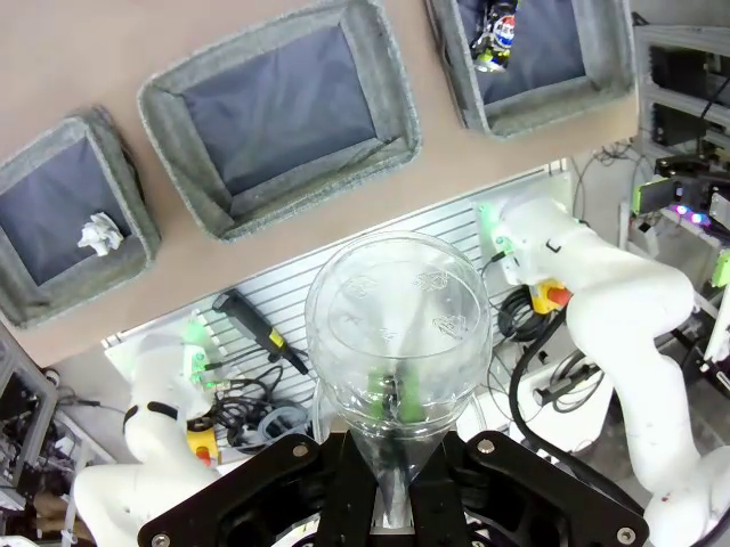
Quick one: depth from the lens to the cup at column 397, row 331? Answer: 11.3 cm
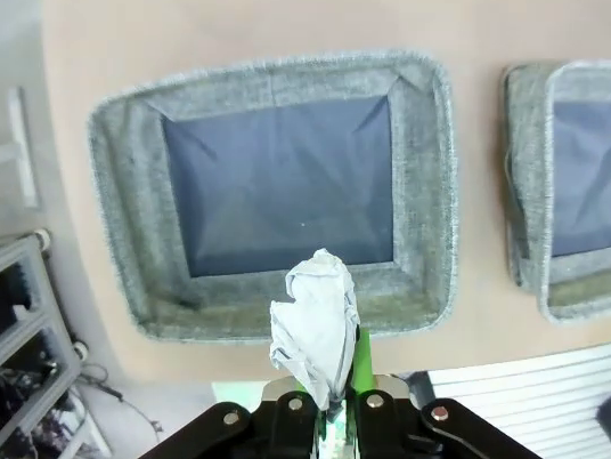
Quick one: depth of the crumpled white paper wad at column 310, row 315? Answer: 13.0 cm
